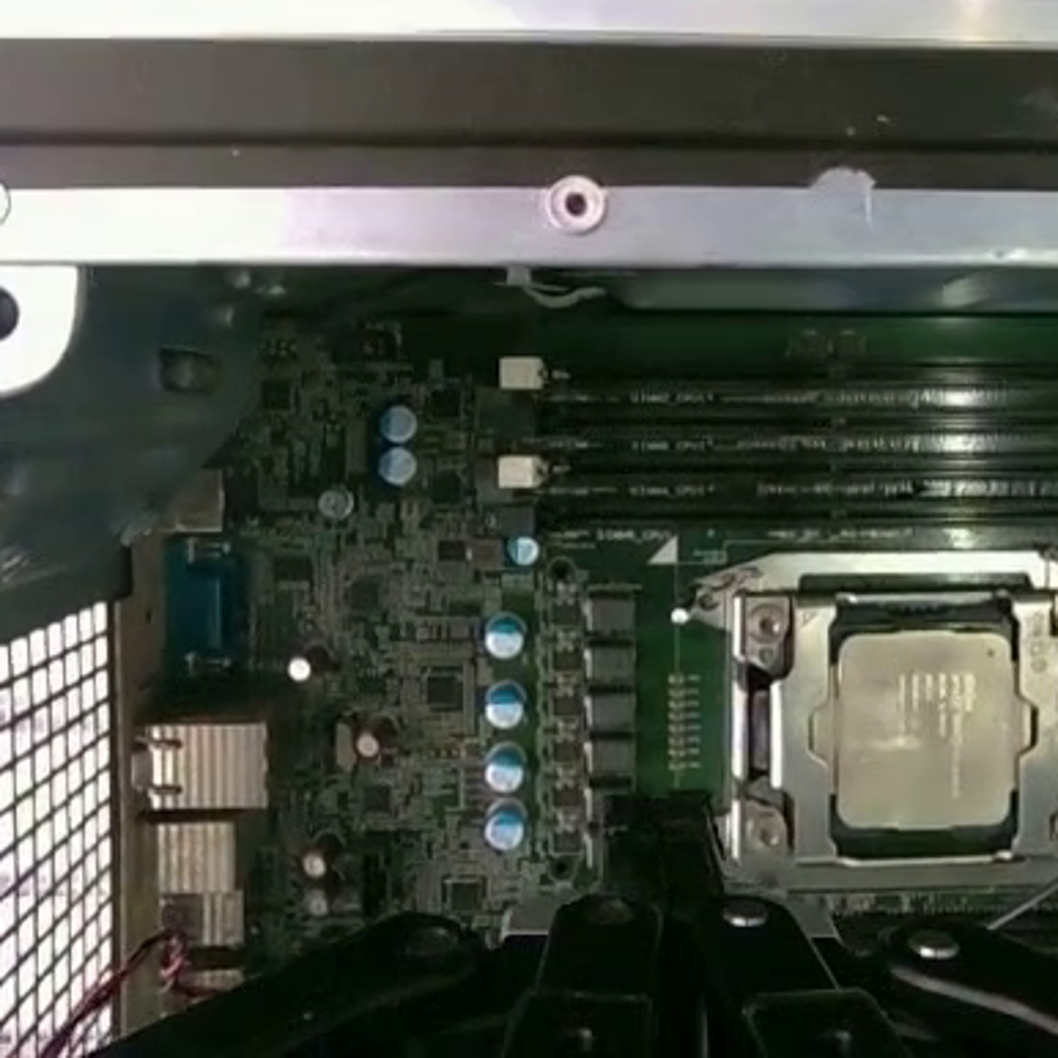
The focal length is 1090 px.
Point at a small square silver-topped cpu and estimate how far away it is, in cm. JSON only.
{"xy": [930, 716], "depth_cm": 23.6}
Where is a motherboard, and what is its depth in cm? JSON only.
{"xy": [1051, 620], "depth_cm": 23.9}
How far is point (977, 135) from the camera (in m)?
0.092
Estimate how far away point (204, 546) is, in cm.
23.4
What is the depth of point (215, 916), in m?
0.223
